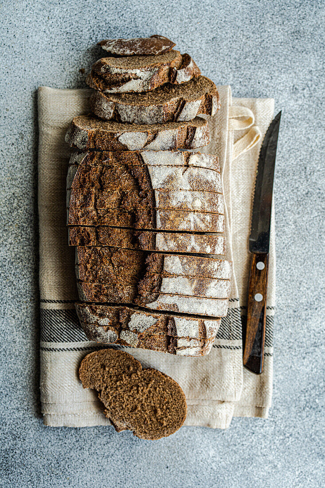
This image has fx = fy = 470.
the bread knife @ (x=260, y=252) grasp width: 16 mm
the loaf of bread @ (x=147, y=202) width, estimated: 123 mm
longest side of the dark rye bread slice @ (x=147, y=239): 124 mm
camera-to-bread knife @ (x=260, y=252) distance: 436 mm
true-size winner the bread knife @ (x=260, y=252) vs the loaf of bread @ (x=147, y=202): The loaf of bread
width of the bread end slice @ (x=135, y=394): 62 mm
range the bread knife @ (x=260, y=252) to the bread end slice @ (x=135, y=394): 172 mm
sensor-to-loaf of bread @ (x=147, y=202) distance: 367 mm
